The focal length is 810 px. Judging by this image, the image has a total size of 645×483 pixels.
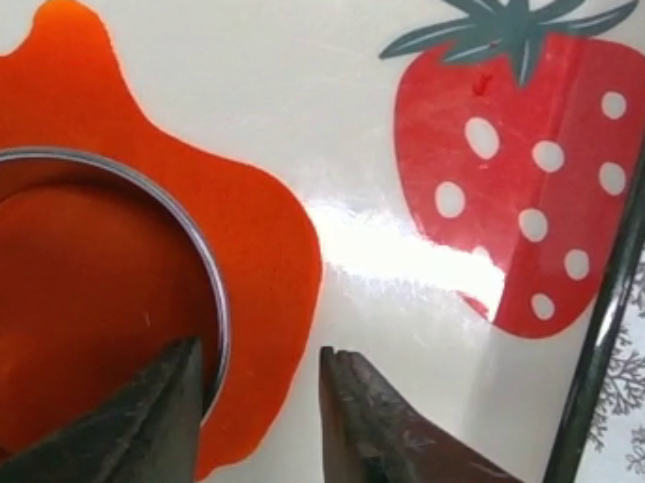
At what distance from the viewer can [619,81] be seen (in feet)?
0.636

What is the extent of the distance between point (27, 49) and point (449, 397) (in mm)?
127

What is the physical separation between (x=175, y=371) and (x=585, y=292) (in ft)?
0.352

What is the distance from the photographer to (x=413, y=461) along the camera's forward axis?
8.9 cm

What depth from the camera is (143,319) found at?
0.591 feet

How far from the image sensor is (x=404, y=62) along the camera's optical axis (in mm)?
192

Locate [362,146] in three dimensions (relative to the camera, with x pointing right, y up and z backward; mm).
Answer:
(9, 22, -190)

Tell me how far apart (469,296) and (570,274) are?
0.079 ft

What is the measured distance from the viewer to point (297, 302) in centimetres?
18.5

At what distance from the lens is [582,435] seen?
0.186 metres

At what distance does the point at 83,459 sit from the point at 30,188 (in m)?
0.108

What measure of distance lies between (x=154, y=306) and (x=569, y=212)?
9.8cm

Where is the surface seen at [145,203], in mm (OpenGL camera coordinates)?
(-41, 9, -182)

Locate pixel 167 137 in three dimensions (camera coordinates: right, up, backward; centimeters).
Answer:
(-3.6, 2.4, -18.6)

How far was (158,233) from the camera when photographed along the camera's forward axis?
18.2 centimetres

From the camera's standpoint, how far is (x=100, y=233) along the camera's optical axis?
18.1 centimetres

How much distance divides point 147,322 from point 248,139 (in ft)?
0.158

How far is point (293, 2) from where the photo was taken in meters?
0.191
